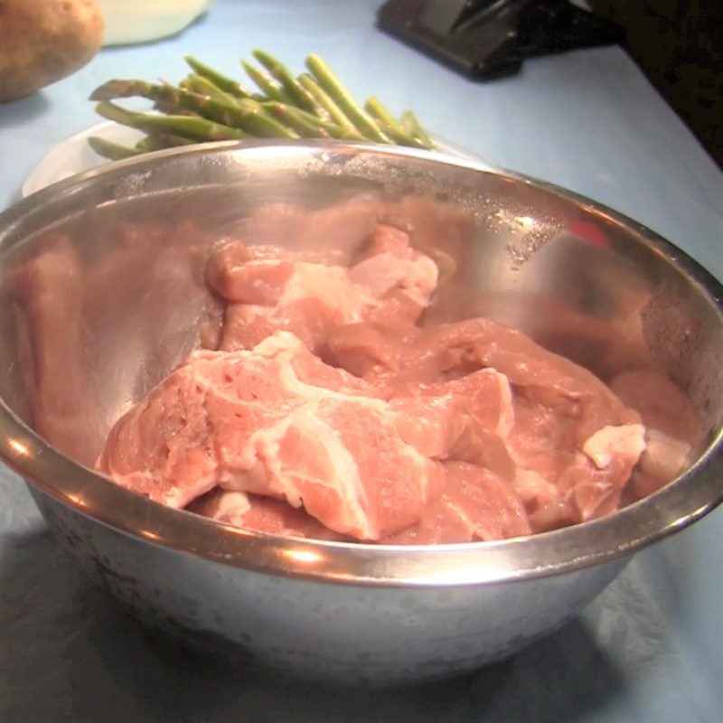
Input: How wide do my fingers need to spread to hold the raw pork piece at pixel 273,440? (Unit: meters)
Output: I'd say 0.057 metres.
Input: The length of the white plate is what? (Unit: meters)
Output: It comes to about 0.216 metres.
